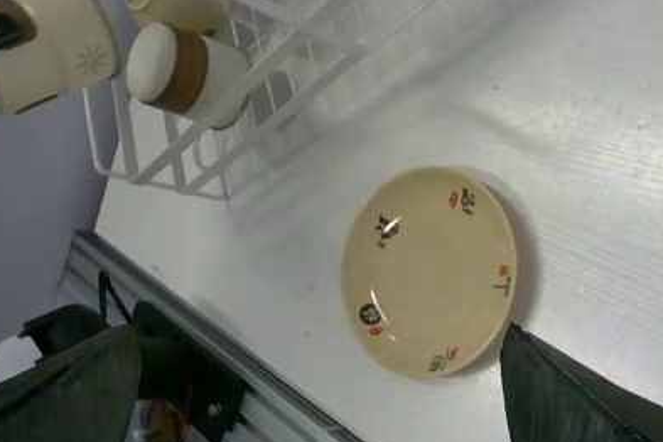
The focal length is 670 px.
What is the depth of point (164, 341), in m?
0.66
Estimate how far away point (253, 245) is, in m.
0.63
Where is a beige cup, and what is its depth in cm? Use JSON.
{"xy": [66, 53], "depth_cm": 42.4}
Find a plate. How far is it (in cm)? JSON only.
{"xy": [431, 258], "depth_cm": 48.6}
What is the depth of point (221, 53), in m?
0.56
